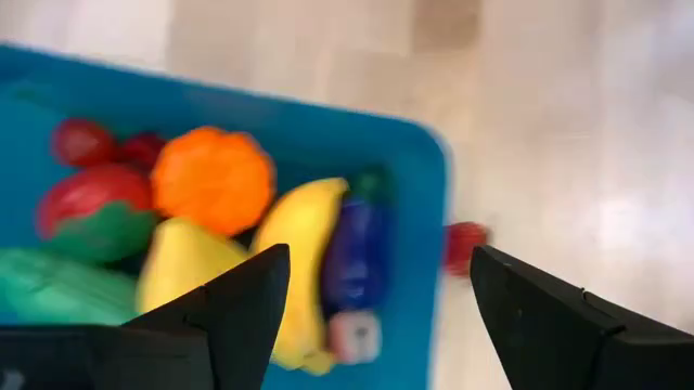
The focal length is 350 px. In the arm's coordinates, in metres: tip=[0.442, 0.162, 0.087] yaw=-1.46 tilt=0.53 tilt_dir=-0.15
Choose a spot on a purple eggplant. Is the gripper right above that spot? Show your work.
Purple eggplant: pixel (352, 255)
Spot straight below the gripper: (354, 258)
Offset right in the picture ≈ -0.001 m
Offset up in the picture ≈ 0.001 m
Picture right, in the arm's axes = (cos(yaw), sin(yaw)) = (cos(-1.46), sin(-1.46)) = (0.111, -0.994)
Picture up, in the arm's axes = (-sin(yaw), cos(yaw)) = (0.994, 0.111)
Move = offset right * picture right + offset up * picture up = -0.001 * (0.111, -0.994) + 0.001 * (0.994, 0.111) = (0.001, 0.001) m
Goal = tip + move = (0.442, 0.162) + (0.001, 0.001) = (0.443, 0.163) m
Distance to move = sqrt(0.001^2 + 0.001^2) = 0.001 m
Lined up (within 0.02 m)? 0.001 < 0.02, so yes
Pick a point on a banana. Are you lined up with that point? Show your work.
Banana: pixel (298, 249)
Spot straight below the gripper: (354, 258)
Offset right in the picture ≈ -0.027 m
Offset up in the picture ≈ 0.004 m
Picture right, in the arm's axes = (cos(yaw), sin(yaw)) = (cos(-1.46), sin(-1.46)) = (0.111, -0.994)
Picture up, in the arm's axes = (-sin(yaw), cos(yaw)) = (0.994, 0.111)
Move = offset right * picture right + offset up * picture up = -0.027 * (0.111, -0.994) + 0.004 * (0.994, 0.111) = (0.001, 0.027) m
Goal = tip + move = (0.442, 0.162) + (0.001, 0.027) = (0.443, 0.189) m
Distance to move = sqrt(0.001^2 + 0.027^2) = 0.027 m
Lined up (within 0.02 m)? 0.027 >= 0.02, so no
